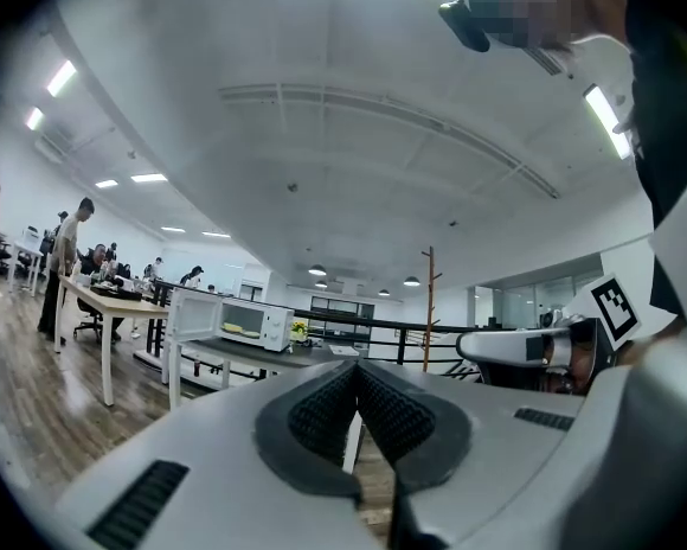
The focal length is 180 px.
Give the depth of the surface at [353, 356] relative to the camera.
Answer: 1.17 meters
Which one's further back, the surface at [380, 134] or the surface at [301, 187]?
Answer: the surface at [301, 187]
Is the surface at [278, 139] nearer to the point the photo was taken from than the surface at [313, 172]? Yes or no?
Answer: yes
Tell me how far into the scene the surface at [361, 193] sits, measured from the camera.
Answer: 3.55 meters
